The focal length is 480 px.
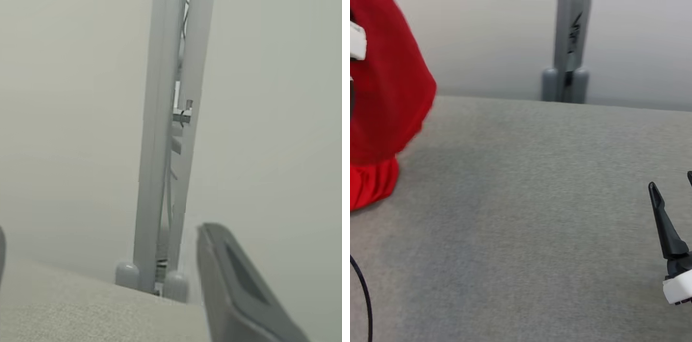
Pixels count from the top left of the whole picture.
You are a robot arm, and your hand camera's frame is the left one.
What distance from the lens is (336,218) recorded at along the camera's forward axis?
618 millimetres

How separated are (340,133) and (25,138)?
0.43 meters

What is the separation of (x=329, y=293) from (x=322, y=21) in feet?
1.10

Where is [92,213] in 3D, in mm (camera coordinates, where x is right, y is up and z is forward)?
(-118, -64, 710)

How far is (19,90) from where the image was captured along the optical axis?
682 millimetres

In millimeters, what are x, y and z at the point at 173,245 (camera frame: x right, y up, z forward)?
(1, -106, 695)

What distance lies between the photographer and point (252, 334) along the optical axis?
8.2 centimetres

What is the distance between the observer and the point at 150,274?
716mm

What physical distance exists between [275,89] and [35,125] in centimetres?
34.2

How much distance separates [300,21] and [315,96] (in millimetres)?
88

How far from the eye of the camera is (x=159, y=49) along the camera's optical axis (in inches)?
24.13

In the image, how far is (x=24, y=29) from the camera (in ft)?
2.14

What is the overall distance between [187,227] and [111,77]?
0.23m

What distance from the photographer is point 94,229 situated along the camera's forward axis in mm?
717

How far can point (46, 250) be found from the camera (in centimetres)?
75.2

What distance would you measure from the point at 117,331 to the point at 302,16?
0.40 m

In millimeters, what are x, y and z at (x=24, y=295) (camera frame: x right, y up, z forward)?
(-124, -106, 393)

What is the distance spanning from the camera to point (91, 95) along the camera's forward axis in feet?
2.15
